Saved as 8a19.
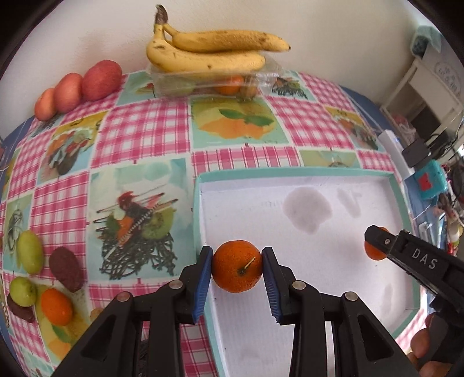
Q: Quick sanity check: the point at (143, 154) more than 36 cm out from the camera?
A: No.
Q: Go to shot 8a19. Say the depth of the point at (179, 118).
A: Close to 19.5 cm.
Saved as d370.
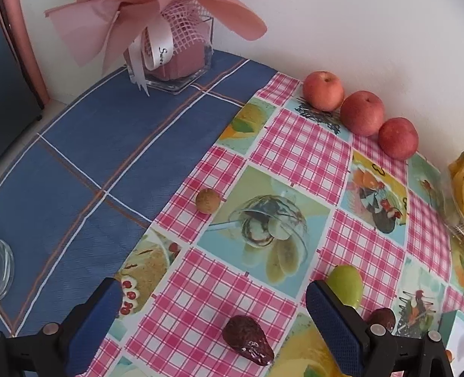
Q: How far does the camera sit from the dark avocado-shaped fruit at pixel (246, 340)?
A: It's about 15.1 cm away.
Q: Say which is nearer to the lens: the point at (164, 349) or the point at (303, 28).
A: That would be the point at (164, 349).
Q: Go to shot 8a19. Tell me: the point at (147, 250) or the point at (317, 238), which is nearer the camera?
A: The closer one is the point at (147, 250).
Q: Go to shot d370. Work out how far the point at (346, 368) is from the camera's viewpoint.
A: Roughly 5.9 cm.
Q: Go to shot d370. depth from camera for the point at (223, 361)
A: It's roughly 16.3 cm from the lens.
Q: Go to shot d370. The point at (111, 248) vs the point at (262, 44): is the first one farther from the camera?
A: No.
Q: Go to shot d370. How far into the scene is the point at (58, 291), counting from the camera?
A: Close to 17.2 cm.
